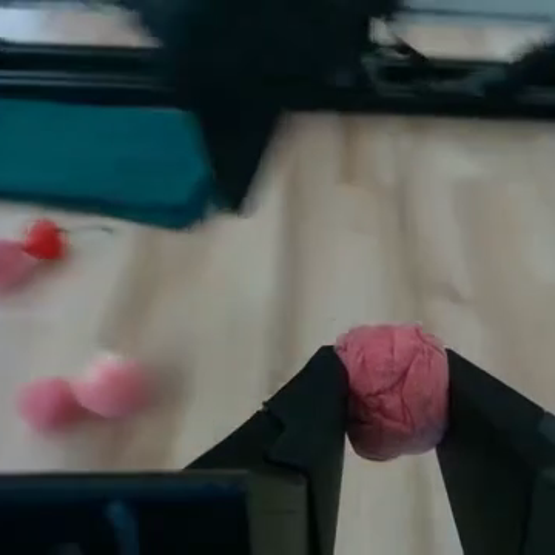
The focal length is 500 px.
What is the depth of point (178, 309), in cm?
31.3
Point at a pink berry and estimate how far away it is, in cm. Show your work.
Pixel: (390, 387)
Opposite edges: (386, 323), (406, 453)
Apparent size = √((406 − 386)² + (453 − 323)²) = 132 px
Real size ≈ 2.4 cm
Depth = focal length × real size / apparent size = 500 × 2.4 / 132 = 9.1 cm
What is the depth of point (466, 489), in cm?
8.2
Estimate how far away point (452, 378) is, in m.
0.091
